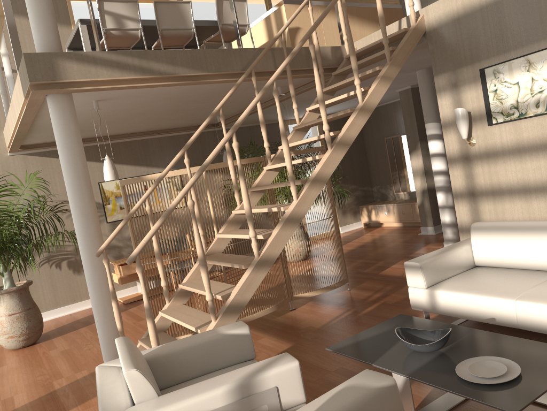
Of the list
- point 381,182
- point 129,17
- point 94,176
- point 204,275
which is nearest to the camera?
point 204,275

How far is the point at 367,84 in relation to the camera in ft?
21.4

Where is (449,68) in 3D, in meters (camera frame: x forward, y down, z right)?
(4.32, -1.25, 1.60)

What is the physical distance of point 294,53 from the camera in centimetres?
364

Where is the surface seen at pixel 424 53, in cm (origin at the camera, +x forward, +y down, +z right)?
(503, -161, 160)

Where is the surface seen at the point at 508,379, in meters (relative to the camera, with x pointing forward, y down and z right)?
(2.20, 0.81, 1.09)

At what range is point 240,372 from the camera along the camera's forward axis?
219 centimetres

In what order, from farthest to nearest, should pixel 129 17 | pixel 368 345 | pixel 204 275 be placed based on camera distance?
pixel 129 17 → pixel 204 275 → pixel 368 345

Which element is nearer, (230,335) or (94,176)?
(230,335)

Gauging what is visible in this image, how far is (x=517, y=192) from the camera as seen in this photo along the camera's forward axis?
13.1 ft

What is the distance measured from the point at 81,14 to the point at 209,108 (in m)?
2.92

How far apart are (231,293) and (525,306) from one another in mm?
1905

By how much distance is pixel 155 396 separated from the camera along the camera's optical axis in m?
2.12

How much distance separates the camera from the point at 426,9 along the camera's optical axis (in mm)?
4398

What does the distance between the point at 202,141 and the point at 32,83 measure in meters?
4.54

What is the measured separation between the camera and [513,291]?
3125 mm

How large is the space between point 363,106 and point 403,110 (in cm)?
403

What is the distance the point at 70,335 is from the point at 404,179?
21.5 ft

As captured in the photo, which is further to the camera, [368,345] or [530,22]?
[530,22]

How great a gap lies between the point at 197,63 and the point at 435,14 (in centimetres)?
222

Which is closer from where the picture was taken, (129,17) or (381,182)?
(129,17)

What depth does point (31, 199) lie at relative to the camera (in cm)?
670

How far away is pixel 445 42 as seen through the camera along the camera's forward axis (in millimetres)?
4302
